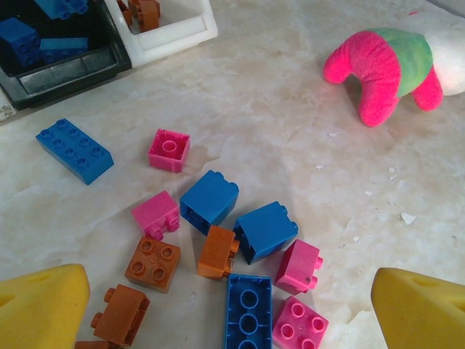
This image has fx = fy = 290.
If a zoomed-in crop is centered on the pink-and-green toy and I want it on the upturned pink brick located at column 169, row 150 instead, which way do I slide the crop, left or right?
Left

In standard image coordinates, is the x value of the pink-and-green toy less than half the image width?
No

If this photo were rotated 180 degrees, would the long blue brick located at column 75, row 150 end up left of centre?
No

Starting a slow downward pan at the top of the picture, which would a viewer see before the other: the long blue brick located at column 75, row 150 or the pink-and-green toy?
The pink-and-green toy

If you numbered the long blue brick located at column 75, row 150 and the upturned pink brick located at column 169, row 150 from right to left, which would get number 1: the upturned pink brick located at column 169, row 150 or the long blue brick located at column 75, row 150?
The upturned pink brick

